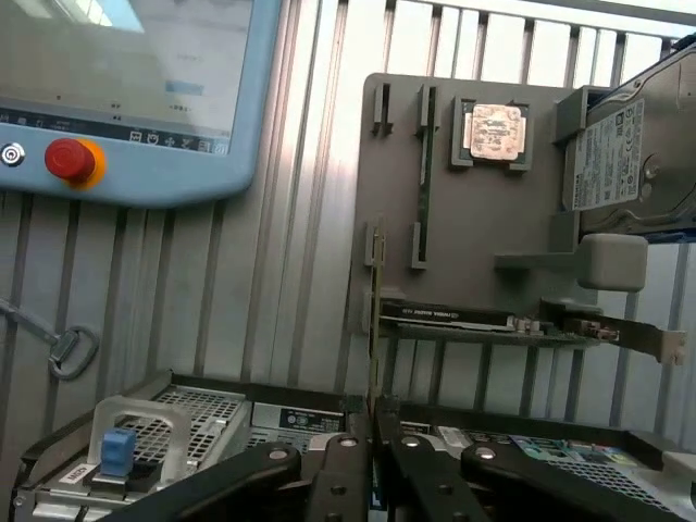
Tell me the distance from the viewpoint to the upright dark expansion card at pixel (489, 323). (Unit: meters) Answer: The upright dark expansion card at pixel (489, 323) sits 0.28 meters from the camera.
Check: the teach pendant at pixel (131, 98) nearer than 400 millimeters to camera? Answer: Yes
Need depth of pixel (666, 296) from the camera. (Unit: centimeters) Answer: Measured from the camera, pixel (666, 296) is 36 centimeters away.
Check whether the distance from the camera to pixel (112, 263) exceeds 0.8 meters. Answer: No
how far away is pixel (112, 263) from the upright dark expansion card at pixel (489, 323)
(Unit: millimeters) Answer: The Euclidean distance from the upright dark expansion card at pixel (489, 323) to pixel (112, 263) measures 299 millimeters.
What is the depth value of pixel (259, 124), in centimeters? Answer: The range from the camera to pixel (259, 124) is 32 centimeters.
